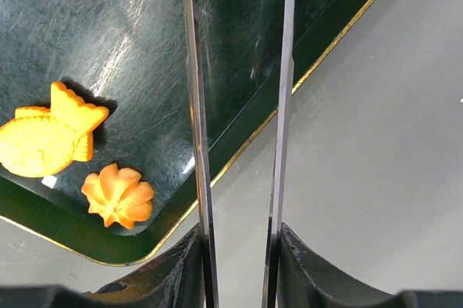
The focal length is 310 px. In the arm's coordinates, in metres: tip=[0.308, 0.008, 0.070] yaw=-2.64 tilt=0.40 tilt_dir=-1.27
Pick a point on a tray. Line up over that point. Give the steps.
Tray: at (115, 48)
Going straight down, the gripper lands at: (235, 177)
Offset right in the picture: about -0.061 m
Offset up in the picture: about 0.077 m
Picture right, in the arm's axes = (cos(yaw), sin(yaw)) = (cos(-2.64), sin(-2.64)) = (-0.877, -0.481)
Picture up, in the arm's axes = (-sin(yaw), cos(yaw)) = (0.481, -0.877)
Move = offset right * picture right + offset up * picture up = -0.061 * (-0.877, -0.481) + 0.077 * (0.481, -0.877) = (0.091, -0.038) m
New position = tip + move = (0.308, 0.008) + (0.091, -0.038) = (0.399, -0.030) m
Length of the move = sqrt(0.091^2 + (-0.038)^2) = 0.099 m
Already lined up (within 0.02 m)? 0.099 >= 0.02, so no
